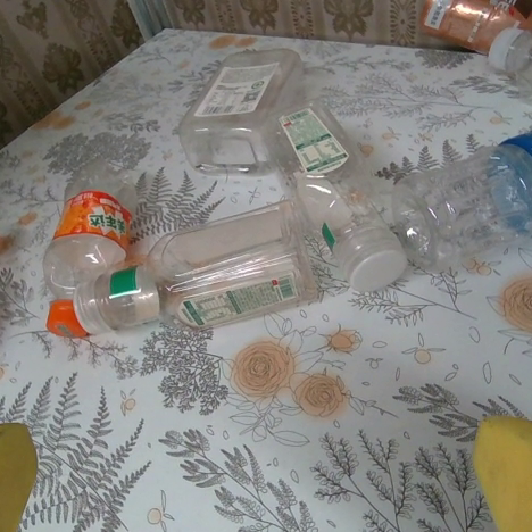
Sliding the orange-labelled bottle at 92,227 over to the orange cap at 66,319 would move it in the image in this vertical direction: down.
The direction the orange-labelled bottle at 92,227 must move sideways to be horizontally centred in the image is right.
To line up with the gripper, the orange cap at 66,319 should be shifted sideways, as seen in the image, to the right.
